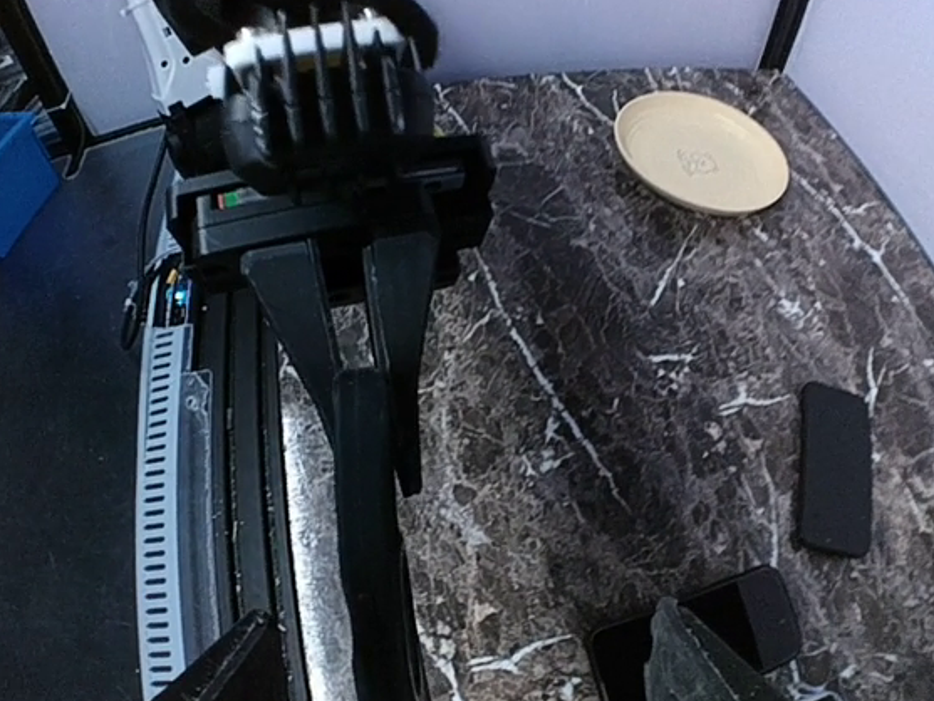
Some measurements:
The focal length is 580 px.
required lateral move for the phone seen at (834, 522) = right
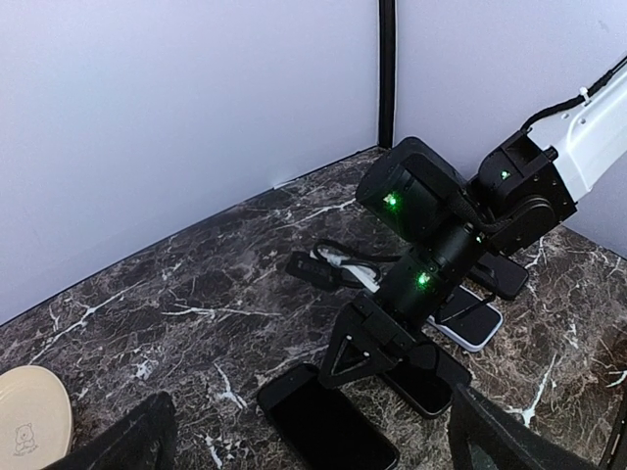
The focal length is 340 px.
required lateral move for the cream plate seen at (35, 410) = left
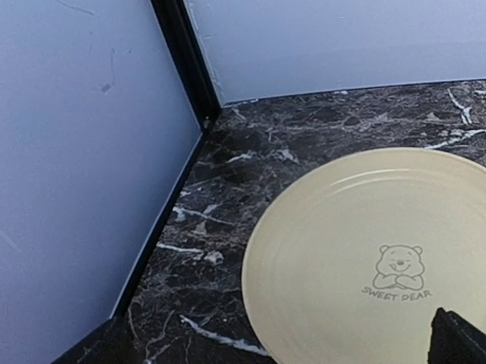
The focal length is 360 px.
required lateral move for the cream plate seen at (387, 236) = right
